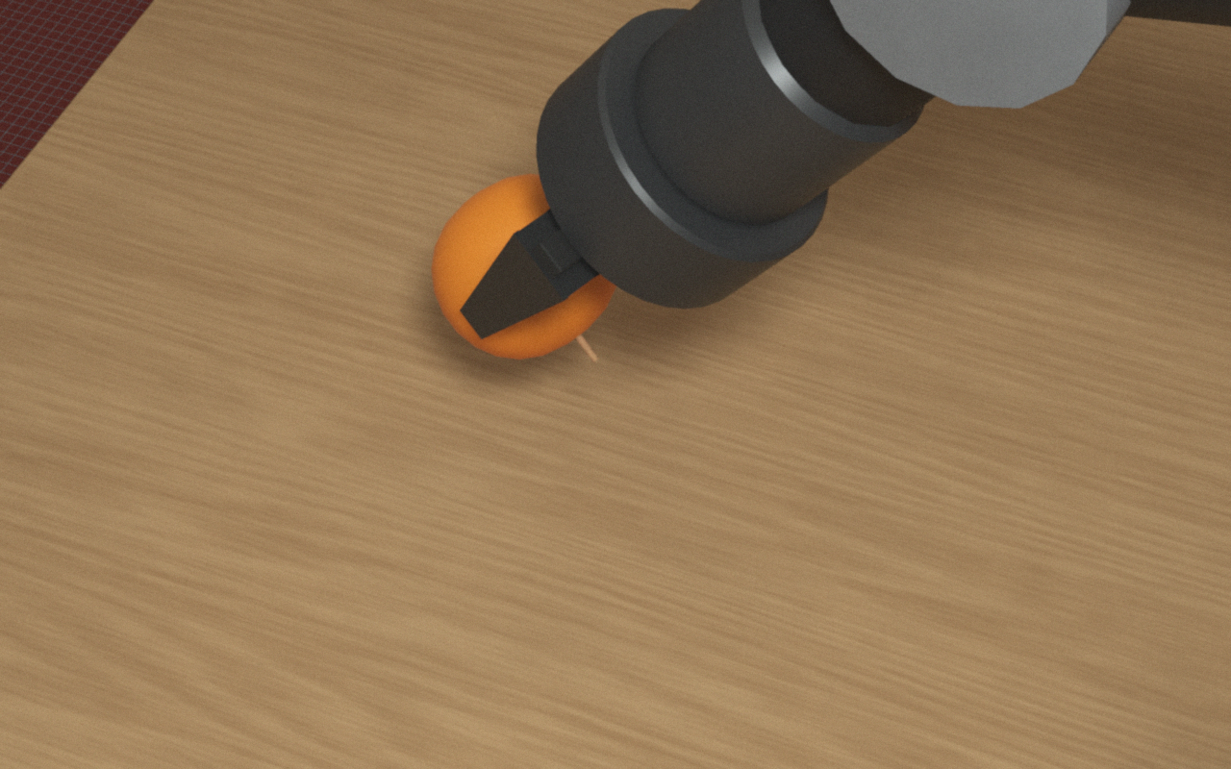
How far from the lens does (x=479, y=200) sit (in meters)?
0.601

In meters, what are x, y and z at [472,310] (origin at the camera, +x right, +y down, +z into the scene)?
(-0.045, -0.024, 0.588)

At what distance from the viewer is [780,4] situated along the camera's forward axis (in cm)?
47.0

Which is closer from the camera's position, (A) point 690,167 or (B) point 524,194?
(A) point 690,167

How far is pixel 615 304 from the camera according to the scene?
2.379 ft

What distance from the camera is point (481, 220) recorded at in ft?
1.947

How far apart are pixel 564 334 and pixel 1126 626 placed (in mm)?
220

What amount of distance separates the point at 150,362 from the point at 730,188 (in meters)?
0.286

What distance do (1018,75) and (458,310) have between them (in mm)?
230

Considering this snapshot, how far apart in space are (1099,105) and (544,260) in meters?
0.364

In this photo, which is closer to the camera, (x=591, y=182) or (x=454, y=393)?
(x=591, y=182)

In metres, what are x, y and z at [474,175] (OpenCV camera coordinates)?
(-0.058, -0.087, 0.767)

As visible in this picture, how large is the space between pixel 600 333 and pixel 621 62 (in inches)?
8.03

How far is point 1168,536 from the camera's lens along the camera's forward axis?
2.174 feet

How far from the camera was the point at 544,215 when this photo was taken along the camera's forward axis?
546 millimetres

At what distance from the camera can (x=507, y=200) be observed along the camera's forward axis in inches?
23.42

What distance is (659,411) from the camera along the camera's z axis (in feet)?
2.270

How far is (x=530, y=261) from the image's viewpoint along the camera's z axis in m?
0.540

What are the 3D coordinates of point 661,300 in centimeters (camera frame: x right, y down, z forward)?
(1.3, -2.5, 54.5)

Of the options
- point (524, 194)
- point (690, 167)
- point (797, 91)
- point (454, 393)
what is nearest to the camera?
point (797, 91)

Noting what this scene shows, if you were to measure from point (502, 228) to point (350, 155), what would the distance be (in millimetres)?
203

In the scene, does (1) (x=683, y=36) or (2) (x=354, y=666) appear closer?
(1) (x=683, y=36)

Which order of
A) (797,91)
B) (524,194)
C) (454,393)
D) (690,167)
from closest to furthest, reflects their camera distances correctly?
1. (797,91)
2. (690,167)
3. (524,194)
4. (454,393)
